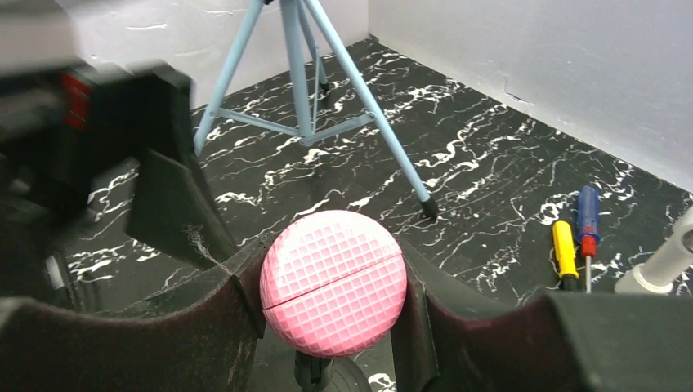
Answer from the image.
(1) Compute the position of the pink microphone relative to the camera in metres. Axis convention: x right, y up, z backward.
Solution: (-0.004, -0.022, -0.102)
